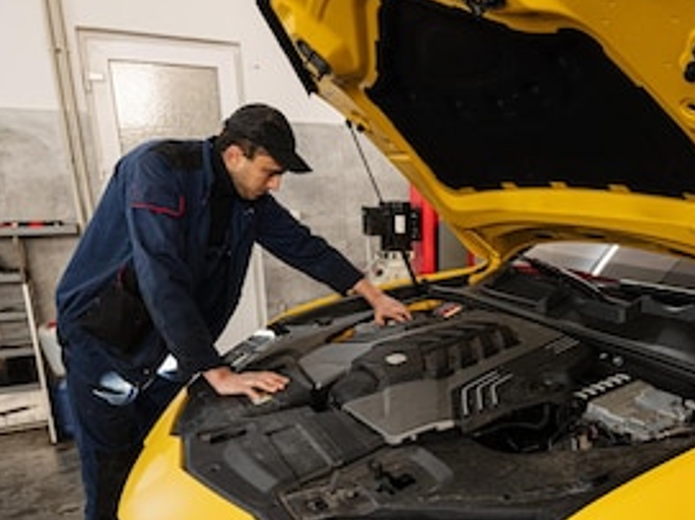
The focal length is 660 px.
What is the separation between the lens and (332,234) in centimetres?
531

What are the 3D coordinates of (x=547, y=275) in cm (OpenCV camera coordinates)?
(63, 5, 199)

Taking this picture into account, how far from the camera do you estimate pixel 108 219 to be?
224cm

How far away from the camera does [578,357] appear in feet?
5.18

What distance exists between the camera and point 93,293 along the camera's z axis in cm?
217

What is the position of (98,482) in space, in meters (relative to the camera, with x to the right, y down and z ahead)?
(-0.75, 0.71, 2.16)

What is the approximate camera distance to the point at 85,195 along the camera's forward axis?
15.5ft

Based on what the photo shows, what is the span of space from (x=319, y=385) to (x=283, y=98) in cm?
378

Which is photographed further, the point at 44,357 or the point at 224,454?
the point at 44,357

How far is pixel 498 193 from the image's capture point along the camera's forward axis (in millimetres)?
1840

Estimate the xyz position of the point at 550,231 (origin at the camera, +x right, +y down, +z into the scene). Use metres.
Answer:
(0.60, -0.08, 1.89)

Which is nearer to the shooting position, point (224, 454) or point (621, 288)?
point (224, 454)

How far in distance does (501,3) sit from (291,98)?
4172 millimetres

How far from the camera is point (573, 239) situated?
1.84 metres

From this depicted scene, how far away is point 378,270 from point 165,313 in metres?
3.05

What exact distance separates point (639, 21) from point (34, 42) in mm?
4343

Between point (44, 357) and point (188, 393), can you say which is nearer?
point (188, 393)

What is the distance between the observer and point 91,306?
7.07 ft

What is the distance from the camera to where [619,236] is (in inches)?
62.9

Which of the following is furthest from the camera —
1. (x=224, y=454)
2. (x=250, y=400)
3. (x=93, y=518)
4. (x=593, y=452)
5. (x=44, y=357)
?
(x=44, y=357)

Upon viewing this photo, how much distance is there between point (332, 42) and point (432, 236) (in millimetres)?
3191

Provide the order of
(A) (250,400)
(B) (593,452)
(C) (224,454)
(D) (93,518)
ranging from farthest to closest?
(D) (93,518), (A) (250,400), (C) (224,454), (B) (593,452)

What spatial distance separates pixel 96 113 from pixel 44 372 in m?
1.67
